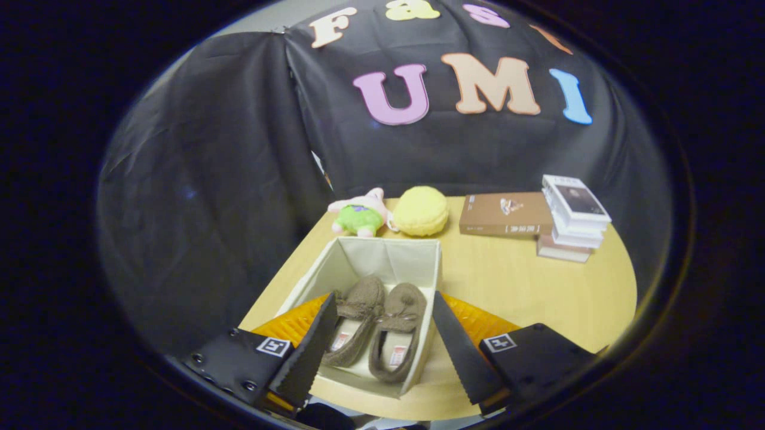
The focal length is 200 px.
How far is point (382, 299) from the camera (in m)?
0.36
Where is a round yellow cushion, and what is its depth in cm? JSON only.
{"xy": [421, 212], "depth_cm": 52.1}
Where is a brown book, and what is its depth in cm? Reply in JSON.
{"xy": [503, 214], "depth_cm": 48.9}
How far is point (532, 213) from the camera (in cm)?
44.1
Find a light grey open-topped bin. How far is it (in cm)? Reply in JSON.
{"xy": [402, 260], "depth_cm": 35.4}
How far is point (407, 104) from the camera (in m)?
0.68
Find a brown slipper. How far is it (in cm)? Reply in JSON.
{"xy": [399, 323], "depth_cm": 30.6}
